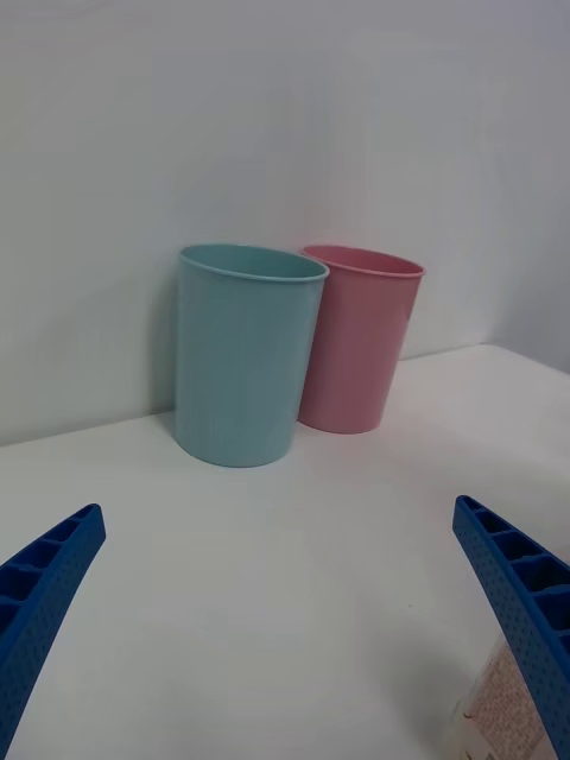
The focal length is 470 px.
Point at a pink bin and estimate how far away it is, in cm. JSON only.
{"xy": [365, 312], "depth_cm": 55.9}
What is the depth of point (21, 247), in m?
0.445
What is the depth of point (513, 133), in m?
0.795
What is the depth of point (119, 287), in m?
0.517
